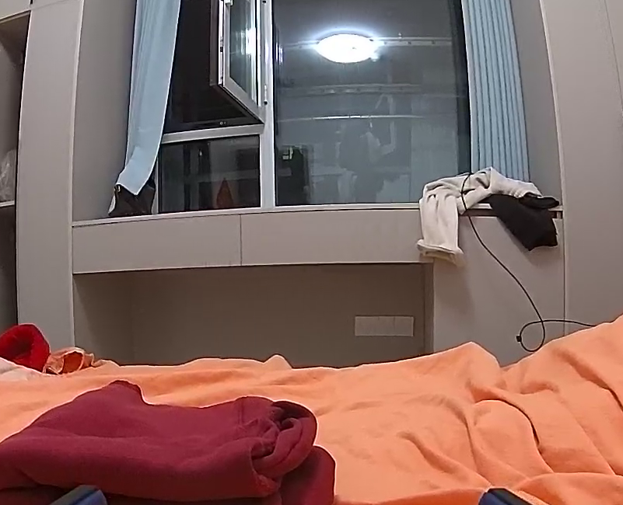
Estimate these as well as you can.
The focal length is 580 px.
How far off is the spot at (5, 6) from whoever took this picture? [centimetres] I'd say 224.6 centimetres.
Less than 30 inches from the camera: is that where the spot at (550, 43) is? no
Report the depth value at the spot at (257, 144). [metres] 2.807 metres.
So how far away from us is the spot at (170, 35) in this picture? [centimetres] It's about 257.2 centimetres away.
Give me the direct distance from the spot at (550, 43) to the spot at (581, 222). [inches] They're about 26.8 inches apart.
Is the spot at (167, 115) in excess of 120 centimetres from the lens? yes
